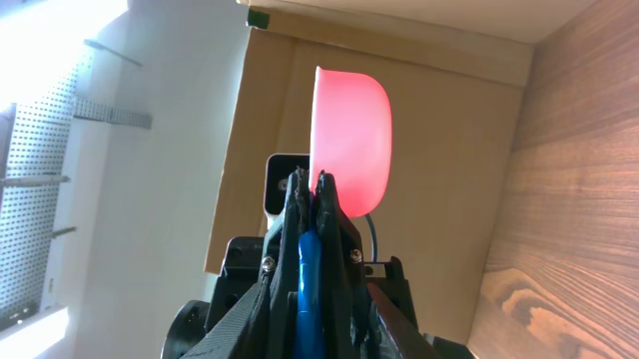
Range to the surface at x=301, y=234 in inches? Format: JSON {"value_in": 3.8}
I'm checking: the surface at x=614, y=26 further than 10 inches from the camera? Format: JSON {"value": true}
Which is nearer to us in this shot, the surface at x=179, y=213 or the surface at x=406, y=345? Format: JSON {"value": "surface at x=406, y=345"}
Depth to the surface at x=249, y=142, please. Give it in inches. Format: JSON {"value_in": 35.3}
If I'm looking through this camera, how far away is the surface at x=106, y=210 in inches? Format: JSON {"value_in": 86.3}
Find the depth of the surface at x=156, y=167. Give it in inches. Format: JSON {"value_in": 85.4}
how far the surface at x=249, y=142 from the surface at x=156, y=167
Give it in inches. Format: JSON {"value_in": 61.1}
